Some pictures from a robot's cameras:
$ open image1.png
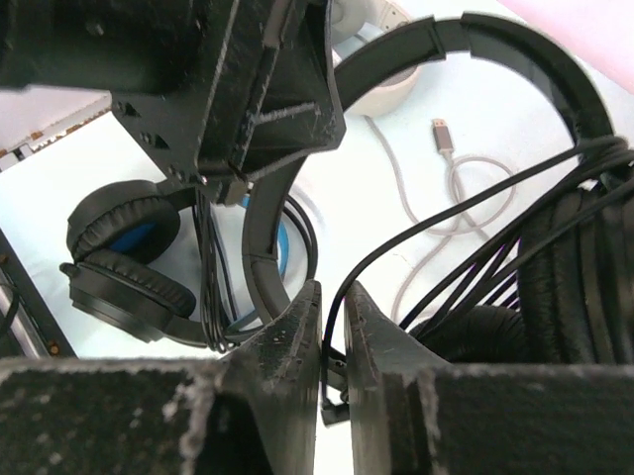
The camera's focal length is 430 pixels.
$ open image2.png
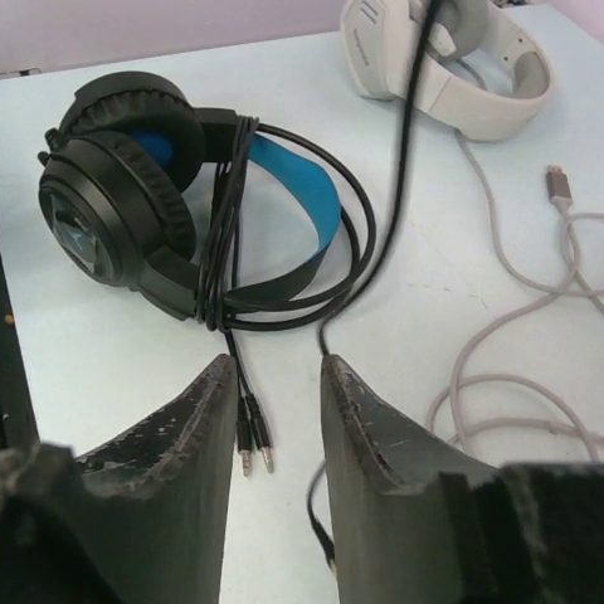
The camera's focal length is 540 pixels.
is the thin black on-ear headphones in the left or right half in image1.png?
right
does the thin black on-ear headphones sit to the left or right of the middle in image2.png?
left
